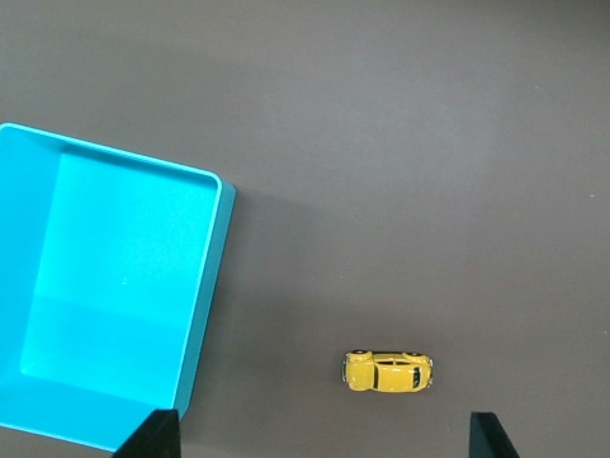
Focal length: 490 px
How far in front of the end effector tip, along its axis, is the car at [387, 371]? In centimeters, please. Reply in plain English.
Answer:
Close to 40.0 centimeters.
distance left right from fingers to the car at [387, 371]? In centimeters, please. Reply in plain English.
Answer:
That's 4.4 centimeters to the right.
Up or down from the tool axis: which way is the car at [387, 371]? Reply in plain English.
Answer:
You'd move down.
